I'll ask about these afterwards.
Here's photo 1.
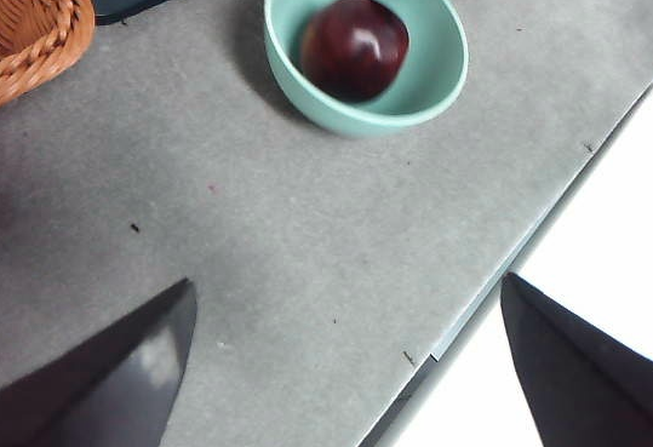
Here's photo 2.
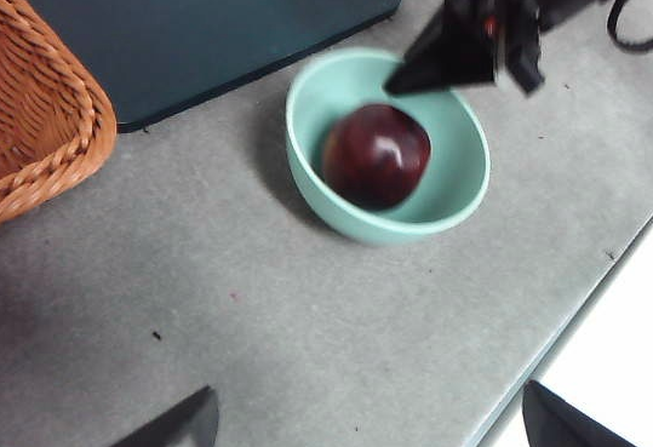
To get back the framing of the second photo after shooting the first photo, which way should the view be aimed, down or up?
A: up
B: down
A: up
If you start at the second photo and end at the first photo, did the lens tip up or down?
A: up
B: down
B: down
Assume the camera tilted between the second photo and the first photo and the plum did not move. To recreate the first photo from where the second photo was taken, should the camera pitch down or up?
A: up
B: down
B: down
